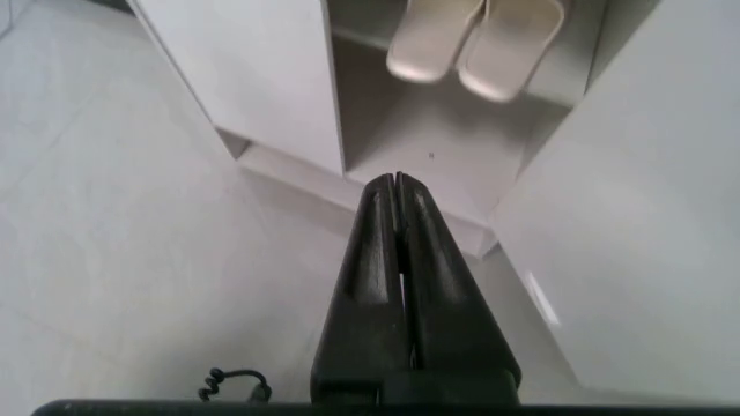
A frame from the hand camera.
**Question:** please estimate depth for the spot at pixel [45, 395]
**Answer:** 62.6 centimeters

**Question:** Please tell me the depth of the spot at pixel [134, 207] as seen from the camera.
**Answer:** 76.7 centimeters

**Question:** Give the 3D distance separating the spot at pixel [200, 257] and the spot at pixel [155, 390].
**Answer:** 23.1 centimeters

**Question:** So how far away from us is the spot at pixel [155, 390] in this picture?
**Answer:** 62.5 centimeters

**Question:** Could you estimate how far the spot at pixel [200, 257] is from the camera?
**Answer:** 71.2 centimeters

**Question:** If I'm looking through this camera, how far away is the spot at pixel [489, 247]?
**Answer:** 69.5 centimeters

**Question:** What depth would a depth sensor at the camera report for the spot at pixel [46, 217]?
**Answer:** 76.3 centimeters

